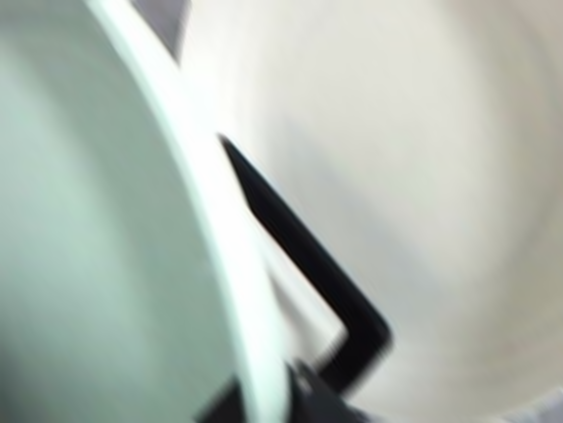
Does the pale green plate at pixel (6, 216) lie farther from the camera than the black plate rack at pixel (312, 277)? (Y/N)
N
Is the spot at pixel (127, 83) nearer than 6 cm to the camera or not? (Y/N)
N
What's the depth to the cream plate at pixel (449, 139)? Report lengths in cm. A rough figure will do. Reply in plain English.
The cream plate at pixel (449, 139) has a depth from the camera of 24 cm.
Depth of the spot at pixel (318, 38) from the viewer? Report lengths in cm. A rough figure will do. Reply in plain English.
In camera coordinates, the spot at pixel (318, 38) has a depth of 27 cm.
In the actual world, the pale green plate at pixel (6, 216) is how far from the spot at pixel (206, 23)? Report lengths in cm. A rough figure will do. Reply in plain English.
From the pale green plate at pixel (6, 216) to the spot at pixel (206, 23) it is 13 cm.
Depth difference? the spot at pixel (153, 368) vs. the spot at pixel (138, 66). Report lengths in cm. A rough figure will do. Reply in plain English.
The additional distance from the camera to the spot at pixel (153, 368), beyond the spot at pixel (138, 66), is 6 cm.
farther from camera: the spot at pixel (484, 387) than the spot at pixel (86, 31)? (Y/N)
Y
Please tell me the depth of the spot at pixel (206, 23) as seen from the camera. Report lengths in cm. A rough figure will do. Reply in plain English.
The distance from the camera to the spot at pixel (206, 23) is 29 cm.
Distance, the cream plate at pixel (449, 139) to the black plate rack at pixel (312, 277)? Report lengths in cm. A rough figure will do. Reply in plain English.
The distance from the cream plate at pixel (449, 139) to the black plate rack at pixel (312, 277) is 7 cm.
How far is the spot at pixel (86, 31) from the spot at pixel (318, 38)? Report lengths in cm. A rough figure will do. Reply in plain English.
Straight-line distance, the spot at pixel (86, 31) to the spot at pixel (318, 38): 14 cm.
